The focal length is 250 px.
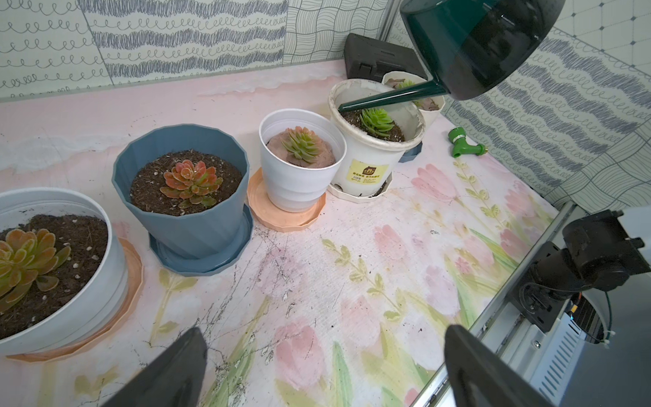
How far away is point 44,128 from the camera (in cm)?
41.5

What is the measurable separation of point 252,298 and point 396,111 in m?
0.387

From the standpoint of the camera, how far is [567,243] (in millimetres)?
391

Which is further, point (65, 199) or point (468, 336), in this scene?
point (65, 199)

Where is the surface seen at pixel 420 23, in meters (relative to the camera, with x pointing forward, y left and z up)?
(0.299, -0.116, 0.205)

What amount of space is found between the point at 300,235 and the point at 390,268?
0.157 m

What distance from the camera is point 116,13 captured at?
0.454 m

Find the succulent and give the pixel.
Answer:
(406, 84)

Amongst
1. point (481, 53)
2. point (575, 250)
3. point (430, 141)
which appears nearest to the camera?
point (481, 53)

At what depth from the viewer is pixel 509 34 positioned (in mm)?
289

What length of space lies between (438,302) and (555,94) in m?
0.572

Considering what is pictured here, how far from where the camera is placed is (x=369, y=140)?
35.9cm

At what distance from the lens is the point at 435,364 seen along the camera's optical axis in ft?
1.133

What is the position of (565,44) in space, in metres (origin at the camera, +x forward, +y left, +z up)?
(0.550, -0.536, 0.332)

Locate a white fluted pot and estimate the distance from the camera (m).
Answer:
[434,114], 0.491 m

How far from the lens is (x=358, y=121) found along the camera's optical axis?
432mm

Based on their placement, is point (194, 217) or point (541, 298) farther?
point (541, 298)

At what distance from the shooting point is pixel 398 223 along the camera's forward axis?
1.544 ft

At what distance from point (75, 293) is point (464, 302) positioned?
488 mm
